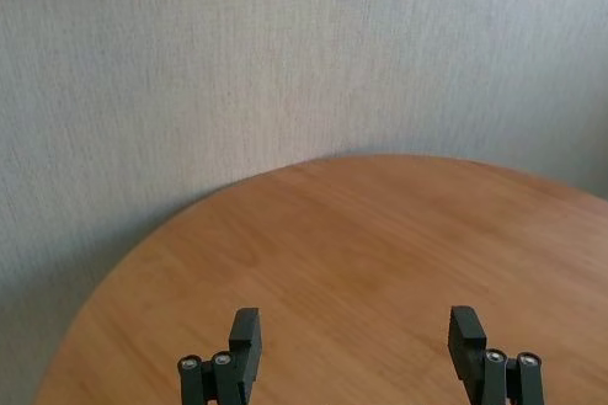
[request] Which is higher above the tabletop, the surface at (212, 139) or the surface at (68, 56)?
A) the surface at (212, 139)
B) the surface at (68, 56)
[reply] B
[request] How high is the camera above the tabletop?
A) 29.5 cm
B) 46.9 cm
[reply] A
